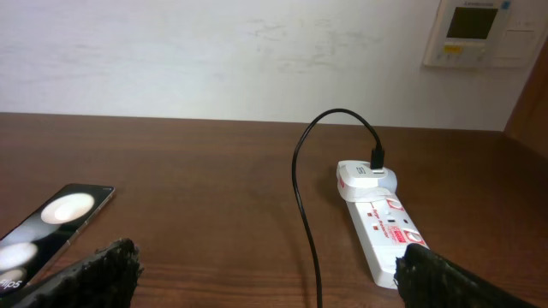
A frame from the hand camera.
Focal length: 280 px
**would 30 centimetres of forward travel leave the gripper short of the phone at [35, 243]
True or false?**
False

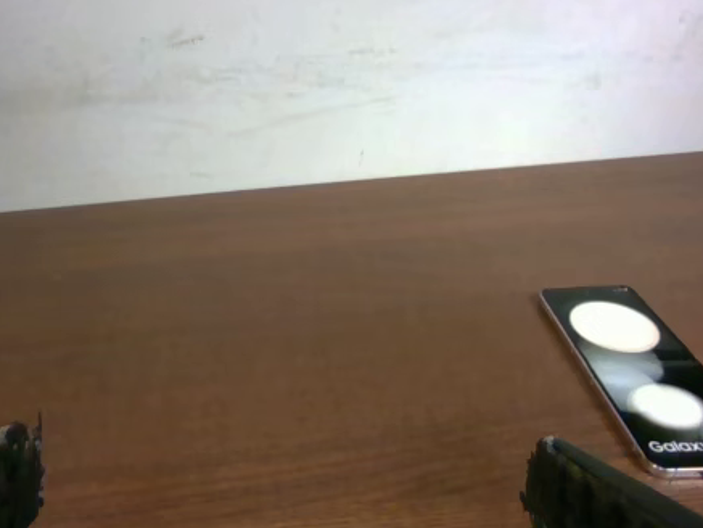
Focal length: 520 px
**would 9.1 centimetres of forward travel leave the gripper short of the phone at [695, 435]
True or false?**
True

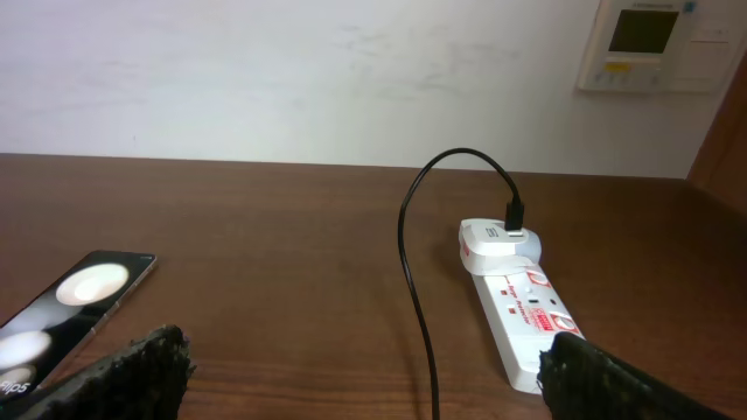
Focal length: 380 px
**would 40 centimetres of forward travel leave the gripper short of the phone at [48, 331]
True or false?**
False

